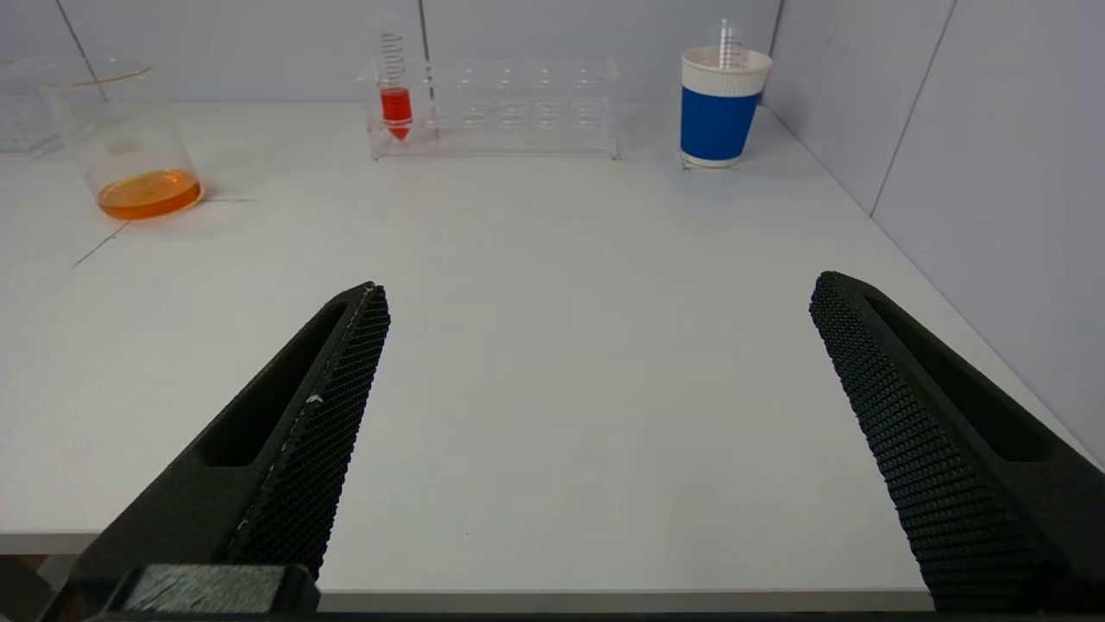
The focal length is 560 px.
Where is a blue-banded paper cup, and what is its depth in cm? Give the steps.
Pixel: (722, 89)
Edge pixels: (716, 167), (726, 68)
Span in the image = √((726 − 716)² + (167 − 68)²) = 100 px
True span ≈ 8.7 cm
Depth = focal length × true span / span in the image = 560 × 8.7 / 100 = 48.7 cm
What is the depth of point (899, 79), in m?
0.416
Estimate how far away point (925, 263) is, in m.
0.389
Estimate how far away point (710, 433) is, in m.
0.276
